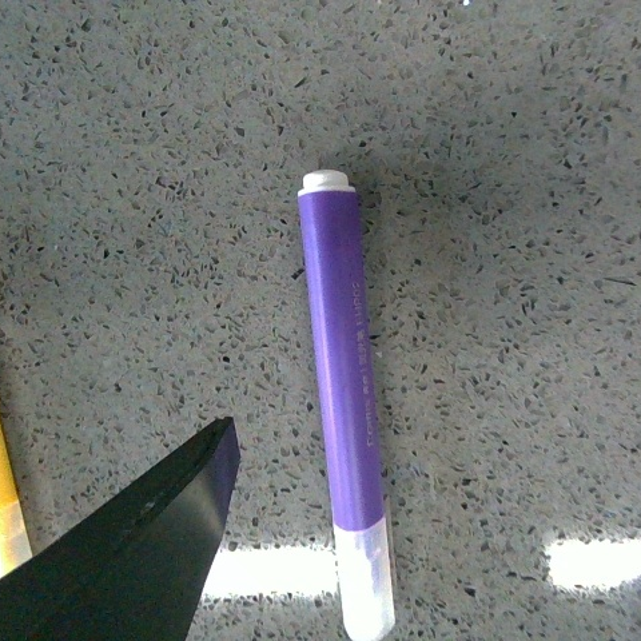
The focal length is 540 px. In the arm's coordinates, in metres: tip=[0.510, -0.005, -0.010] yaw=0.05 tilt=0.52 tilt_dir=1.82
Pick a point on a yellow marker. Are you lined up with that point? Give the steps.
Yellow marker: at (0, 548)
Where the gripper would land: (445, 401)
Offset right in the image ~ -0.134 m
Offset up in the image ~ -0.049 m
Image right, in the arm's axes = (cos(yaw), sin(yaw)) = (cos(0.05), sin(0.05)) = (0.999, 0.050)
Image up, in the arm's axes = (-sin(yaw), cos(yaw)) = (-0.050, 0.999)
Move = offset right * image right + offset up * image up = -0.134 * (0.999, 0.050) + (-0.049) * (-0.050, 0.999) = (-0.131, -0.056) m
Target = tip + move = (0.510, -0.005) + (-0.131, -0.056) = (0.379, -0.061) m
Distance to move = sqrt((-0.131)**2 + (-0.056)**2) = 0.142 m
Lined up (within 0.02 m)? 0.142 >= 0.02, so no
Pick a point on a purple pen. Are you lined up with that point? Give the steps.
Purple pen: at (326, 199)
Where the gripper would land: (445, 401)
Offset right in the image ~ -0.031 m
Offset up in the image ~ 0.053 m
Image right, in the arm's axes = (cos(yaw), sin(yaw)) = (cos(0.05), sin(0.05)) = (0.999, 0.050)
Image up, in the arm's axes = (-sin(yaw), cos(yaw)) = (-0.050, 0.999)
Move = offset right * image right + offset up * image up = -0.031 * (0.999, 0.050) + 0.053 * (-0.050, 0.999) = (-0.034, 0.051) m
Target = tip + move = (0.510, -0.005) + (-0.034, 0.051) = (0.476, 0.046) m
Distance to move = sqrt((-0.034)**2 + 0.051**2) = 0.061 m
Lined up (within 0.02 m)? 0.061 >= 0.02, so no
